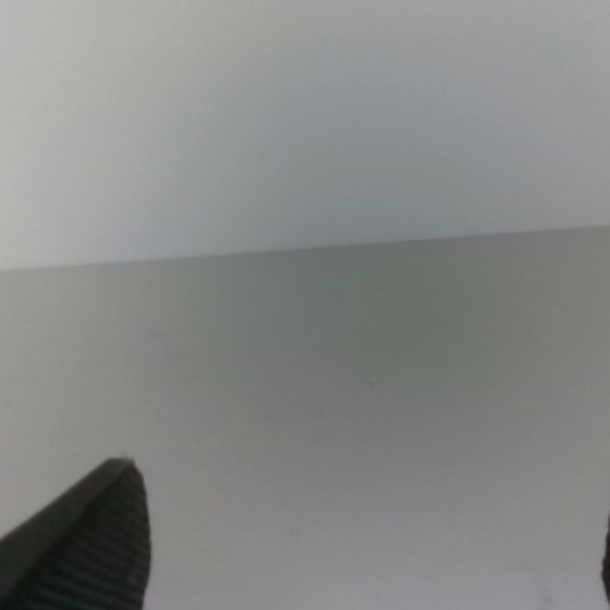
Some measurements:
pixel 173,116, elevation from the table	11.9 centimeters
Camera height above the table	26.8 centimeters
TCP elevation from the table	18.4 centimeters
